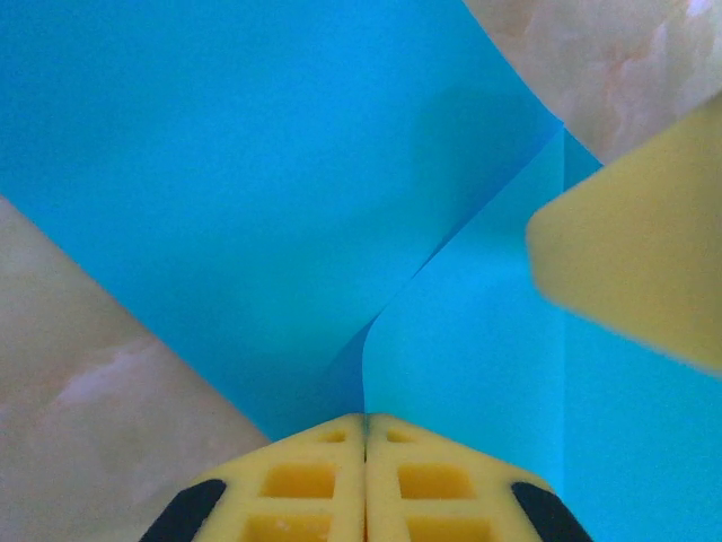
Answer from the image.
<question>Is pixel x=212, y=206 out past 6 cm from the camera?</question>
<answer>Yes</answer>
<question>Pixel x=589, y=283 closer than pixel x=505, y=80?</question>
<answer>Yes</answer>
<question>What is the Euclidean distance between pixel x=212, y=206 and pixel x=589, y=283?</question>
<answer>The distance separating pixel x=212, y=206 and pixel x=589, y=283 is roughly 6.8 cm.</answer>
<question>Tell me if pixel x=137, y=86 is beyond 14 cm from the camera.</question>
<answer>No</answer>
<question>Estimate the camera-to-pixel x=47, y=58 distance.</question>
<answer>The camera sees pixel x=47, y=58 at a depth of 7.9 cm.</answer>
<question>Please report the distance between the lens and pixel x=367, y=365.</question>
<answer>The range from the camera to pixel x=367, y=365 is 9.5 cm.</answer>
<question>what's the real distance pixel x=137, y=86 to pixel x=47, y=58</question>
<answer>Between pixel x=137, y=86 and pixel x=47, y=58, the distance is 1.5 cm.</answer>
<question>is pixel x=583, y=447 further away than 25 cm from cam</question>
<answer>No</answer>
